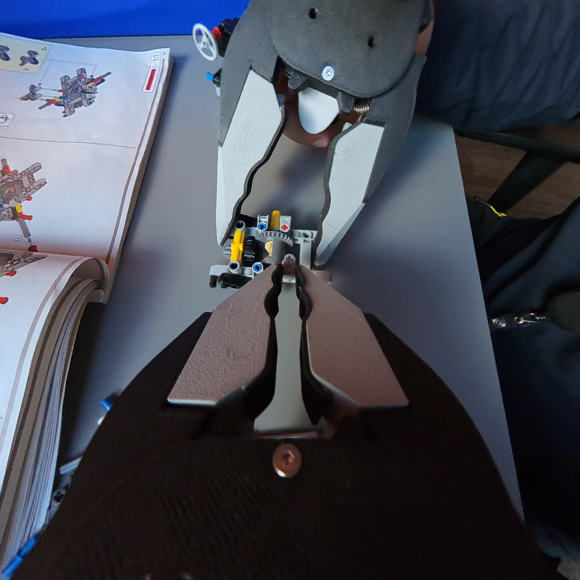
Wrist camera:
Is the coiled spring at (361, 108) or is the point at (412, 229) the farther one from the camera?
point at (412, 229)
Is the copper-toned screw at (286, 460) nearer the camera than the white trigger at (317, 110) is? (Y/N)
Y
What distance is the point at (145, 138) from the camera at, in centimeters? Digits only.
21.6
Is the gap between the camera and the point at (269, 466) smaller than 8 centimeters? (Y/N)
Y
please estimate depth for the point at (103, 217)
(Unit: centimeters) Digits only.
18.8
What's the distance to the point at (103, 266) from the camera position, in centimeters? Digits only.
16.9
